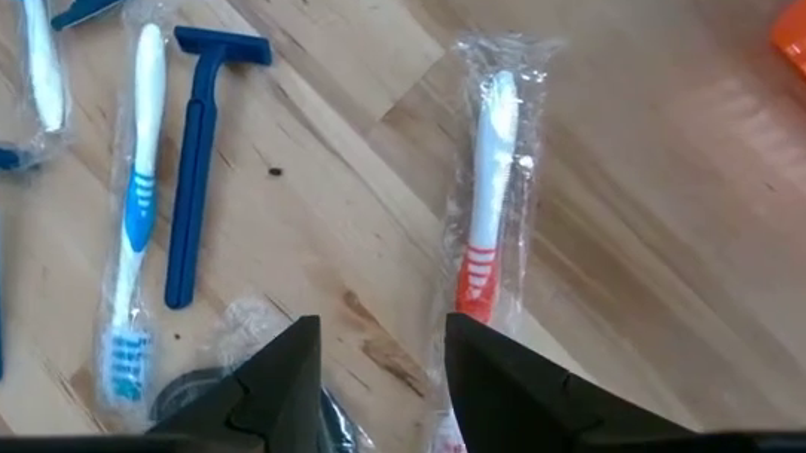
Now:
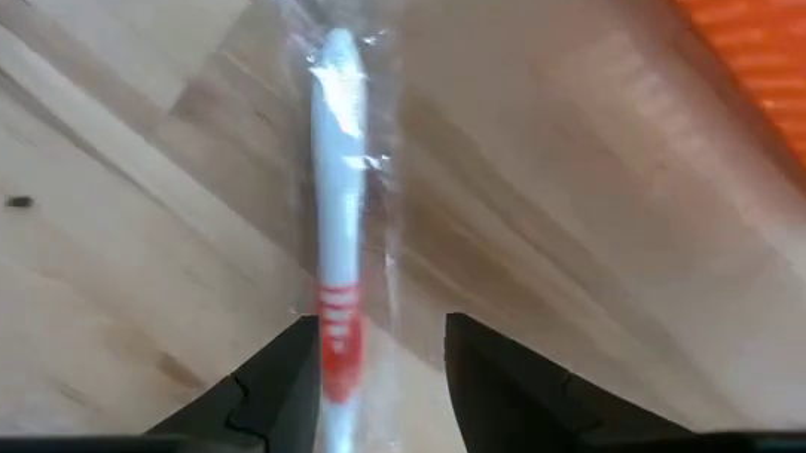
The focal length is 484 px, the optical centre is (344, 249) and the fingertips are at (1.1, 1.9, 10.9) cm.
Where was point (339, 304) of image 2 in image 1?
[480, 261]
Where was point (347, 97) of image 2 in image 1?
[504, 114]
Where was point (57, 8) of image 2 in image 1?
[321, 53]
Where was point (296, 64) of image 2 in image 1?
[472, 94]
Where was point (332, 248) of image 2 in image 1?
[480, 219]
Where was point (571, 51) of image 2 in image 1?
[688, 93]
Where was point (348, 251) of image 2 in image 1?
[492, 223]
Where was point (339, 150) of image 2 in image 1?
[494, 149]
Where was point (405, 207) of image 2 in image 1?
[539, 201]
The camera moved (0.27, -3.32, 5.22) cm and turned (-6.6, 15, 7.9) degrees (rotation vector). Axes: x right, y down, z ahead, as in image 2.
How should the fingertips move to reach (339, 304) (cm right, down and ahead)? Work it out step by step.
In image 1: (480, 261)
Lens distortion: small
With the camera's turn undone = (480, 261) rotated by (6.6, -15, -7.9) degrees = (347, 196)
Disparity in y = 196 - 304 = -108 px
Pixels from centre = 196 - 249 = -53 px
Depth = (focal length * move down - pixels from centre * move ahead) / disparity = (484 * (-3.32) - (-53) * 5.22) / (-108) = (-1606.88 - (-276.66)) / (-108) = -1330.22 / (-108) = 12.3 cm
Right of the camera = (x - centre x) * depth / focal length = (339 - 344) * 12.3 / 484 = -0.1 cm
Down from the camera = (y - centre y) * depth / focal length = (304 - 249) * 12.3 / 484 = 1.4 cm
From the fingertips = (right, down, depth) - fingertips = (-0.1, 1.4, 12.3) - (1.1, 1.9, 10.9) = (-1.2, -0.5, 1.4) cm
Between the fingers? maybe
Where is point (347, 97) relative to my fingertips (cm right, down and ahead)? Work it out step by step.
In image 1: (504, 114)
Lens distortion: small
With the camera's turn undone = (504, 114) rotated by (6.6, -15, -7.9) degrees = (352, 47)
Disparity in y = 47 - 97 = -50 px
Pixels from centre = 47 - 249 = -202 px
Depth = (focal length * move down - pixels from centre * move ahead) / disparity = (484 * (-3.32) - (-202) * 5.22) / (-50) = (-1606.88 - (-1054.44)) / (-50) = -552.44 / (-50) = 11.0 cm
Right of the camera = (x - centre x) * depth / focal length = (347 - 344) * 11.0 / 484 = 0.1 cm
Down from the camera = (y - centre y) * depth / focal length = (97 - 249) * 11.0 / 484 = -3.5 cm
From the fingertips = (right, down, depth) - fingertips = (0.1, -3.5, 11.0) - (1.1, 1.9, 10.9) = (-1.0, -5.4, 0.1) cm
Between the fingers? no
